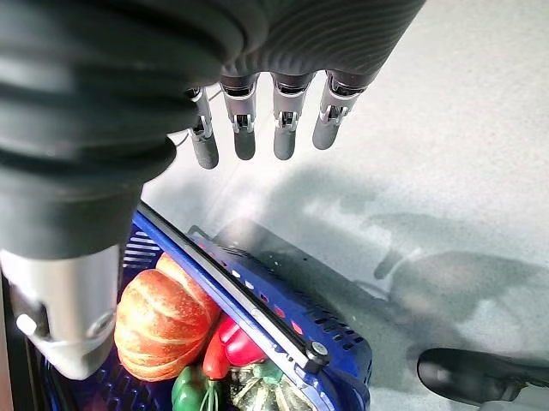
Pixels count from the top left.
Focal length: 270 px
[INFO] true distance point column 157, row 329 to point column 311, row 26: 16 inches.
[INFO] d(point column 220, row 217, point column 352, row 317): 18 inches.
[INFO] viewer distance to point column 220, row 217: 33 inches.
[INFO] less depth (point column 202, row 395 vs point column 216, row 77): Point column 216, row 77.
